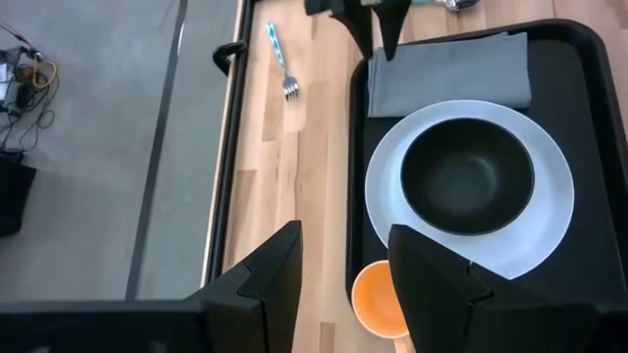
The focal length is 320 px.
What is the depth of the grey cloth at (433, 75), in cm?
50.2
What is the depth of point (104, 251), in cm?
198.1
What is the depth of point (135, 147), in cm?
218.6
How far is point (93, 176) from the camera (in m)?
2.240
